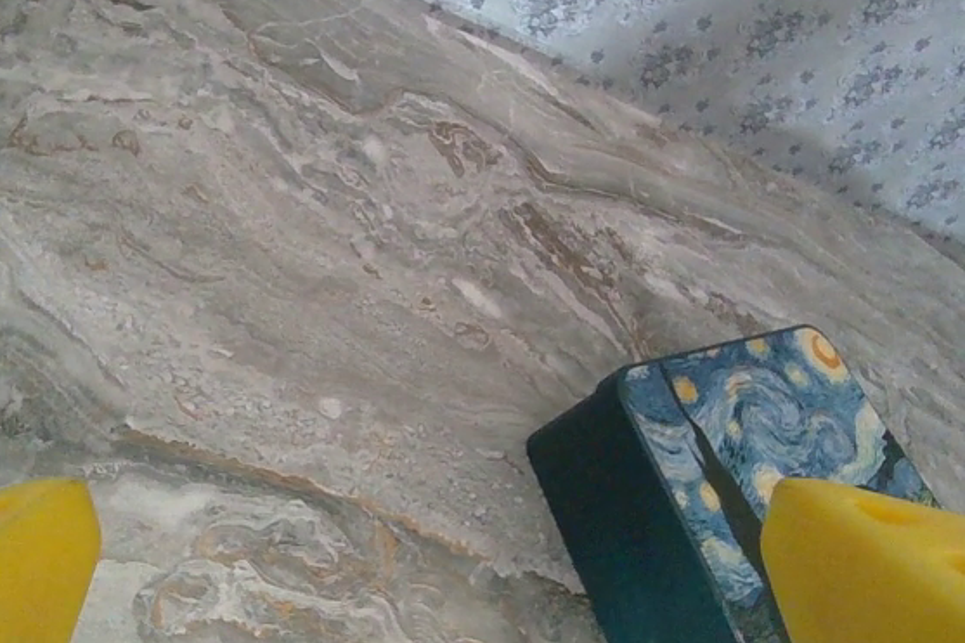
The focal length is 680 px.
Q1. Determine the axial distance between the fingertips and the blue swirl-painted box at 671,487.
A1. about 13.4cm

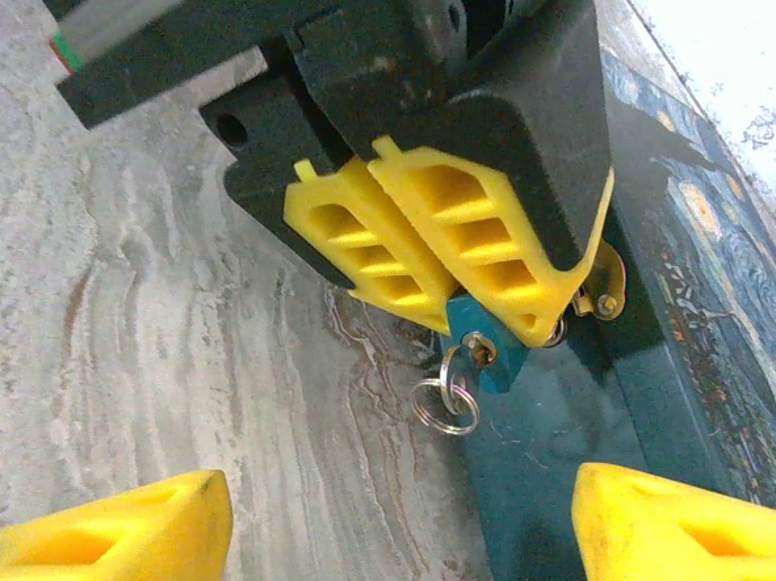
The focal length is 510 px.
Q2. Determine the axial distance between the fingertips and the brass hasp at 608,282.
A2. about 4.7cm

